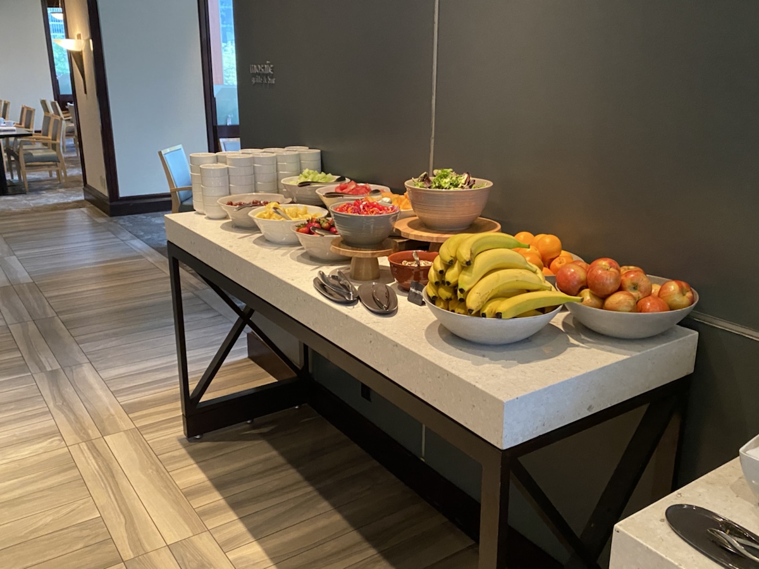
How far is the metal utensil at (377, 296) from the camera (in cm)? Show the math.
Edges: (382, 284), (384, 310)
Actual size ≈ 5.9 cm
Size in the image = √((384 - 382)² + (310 - 284)²) = 26 px
Focal length ≈ 650 px
Depth = focal length · actual size / size in the image = 650 · 5.9 / 26 = 147.5 cm
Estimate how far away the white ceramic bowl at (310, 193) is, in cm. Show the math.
Edges: (281, 180), (339, 183)
Actual size ≈ 20.2 cm
Size in the image = √((339 - 281)² + (183 - 180)²) = 58 px
Depth = focal length · actual size / size in the image = 650 · 20.2 / 58 = 226.4 cm
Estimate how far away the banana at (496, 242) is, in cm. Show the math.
Edges: (461, 264), (527, 244)
Actual size ≈ 13.3 cm
Size in the image = √((527 - 461)² + (264 - 244)²) = 69 px
Depth = focal length · actual size / size in the image = 650 · 13.3 / 69 = 125.3 cm
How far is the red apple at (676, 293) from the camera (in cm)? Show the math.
Edges: (658, 295), (693, 295)
Actual size ≈ 6.9 cm
Size in the image = 693 - 658 = 35 px
Depth = focal length · actual size / size in the image = 650 · 6.9 / 35 = 128.1 cm
